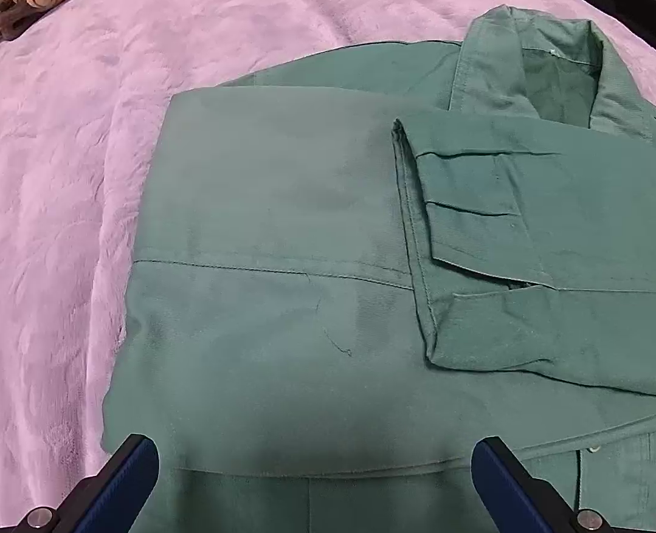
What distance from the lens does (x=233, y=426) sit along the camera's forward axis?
0.425ft

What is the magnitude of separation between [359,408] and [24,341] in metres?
0.19

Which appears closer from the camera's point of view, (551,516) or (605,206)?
(551,516)

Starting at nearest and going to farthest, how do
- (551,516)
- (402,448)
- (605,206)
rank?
1. (551,516)
2. (402,448)
3. (605,206)

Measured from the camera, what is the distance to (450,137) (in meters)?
0.18

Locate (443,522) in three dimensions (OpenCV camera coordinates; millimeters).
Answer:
(47, 98, 116)

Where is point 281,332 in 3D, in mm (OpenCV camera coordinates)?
(-18, 26, 145)

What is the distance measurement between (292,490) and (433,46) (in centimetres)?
25.5

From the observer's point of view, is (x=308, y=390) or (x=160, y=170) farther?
(x=160, y=170)

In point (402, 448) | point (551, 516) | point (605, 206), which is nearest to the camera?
point (551, 516)

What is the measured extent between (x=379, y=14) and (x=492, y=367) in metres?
0.24

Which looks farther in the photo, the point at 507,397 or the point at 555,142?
the point at 555,142

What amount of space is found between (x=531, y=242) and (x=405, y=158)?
7.2cm

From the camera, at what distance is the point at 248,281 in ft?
0.51

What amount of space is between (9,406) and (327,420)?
0.18 meters

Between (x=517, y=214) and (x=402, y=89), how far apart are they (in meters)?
0.09

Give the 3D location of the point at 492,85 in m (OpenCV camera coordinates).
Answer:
(0.099, -0.114, 0.193)

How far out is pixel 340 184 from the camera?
0.559 feet

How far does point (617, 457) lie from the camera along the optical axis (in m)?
0.12

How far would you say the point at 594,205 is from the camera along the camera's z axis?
166 mm

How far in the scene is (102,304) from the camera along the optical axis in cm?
16.6

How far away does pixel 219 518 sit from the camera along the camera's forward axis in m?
0.12

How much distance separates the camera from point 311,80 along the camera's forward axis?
194mm
